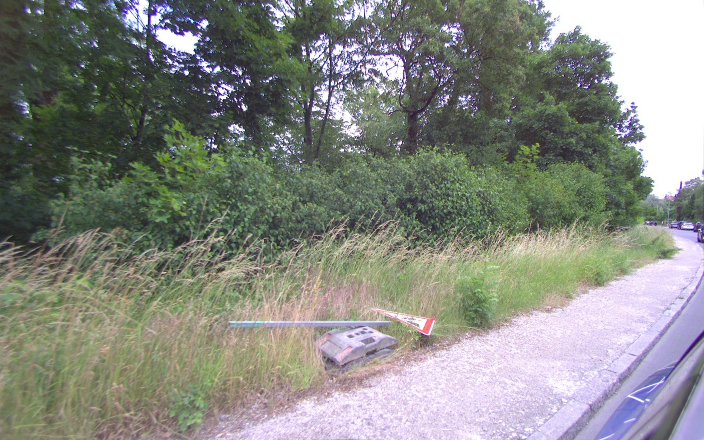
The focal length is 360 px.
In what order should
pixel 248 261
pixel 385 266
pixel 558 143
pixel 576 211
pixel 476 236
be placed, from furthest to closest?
pixel 558 143 → pixel 576 211 → pixel 476 236 → pixel 385 266 → pixel 248 261

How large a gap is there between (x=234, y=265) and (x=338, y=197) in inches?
88.4

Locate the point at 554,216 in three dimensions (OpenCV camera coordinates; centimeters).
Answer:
(649, 3, 1138)

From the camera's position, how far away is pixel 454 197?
22.4 feet

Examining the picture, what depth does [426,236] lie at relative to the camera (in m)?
6.89

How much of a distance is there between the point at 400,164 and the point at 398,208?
1.11 m

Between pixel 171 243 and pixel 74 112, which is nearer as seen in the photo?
pixel 171 243

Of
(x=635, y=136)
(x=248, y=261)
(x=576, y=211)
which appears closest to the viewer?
(x=248, y=261)

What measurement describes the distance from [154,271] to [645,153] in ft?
129

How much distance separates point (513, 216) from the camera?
9.16m

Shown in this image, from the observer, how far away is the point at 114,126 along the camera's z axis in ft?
26.8

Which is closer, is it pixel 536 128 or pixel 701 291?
pixel 701 291

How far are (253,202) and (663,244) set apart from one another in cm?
1835

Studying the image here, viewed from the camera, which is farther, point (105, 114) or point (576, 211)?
point (576, 211)

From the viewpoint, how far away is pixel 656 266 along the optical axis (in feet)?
38.6

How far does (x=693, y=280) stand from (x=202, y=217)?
37.4 feet

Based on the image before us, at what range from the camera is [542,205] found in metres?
11.2

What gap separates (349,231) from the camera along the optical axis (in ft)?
21.0

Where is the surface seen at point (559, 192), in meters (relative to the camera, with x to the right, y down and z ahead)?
(6.61, -0.70, 11.31)

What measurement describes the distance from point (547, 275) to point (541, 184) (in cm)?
636

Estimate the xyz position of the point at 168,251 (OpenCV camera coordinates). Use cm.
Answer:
(-210, 40, 426)

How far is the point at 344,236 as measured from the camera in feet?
20.3

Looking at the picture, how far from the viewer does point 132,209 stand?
14.8 feet
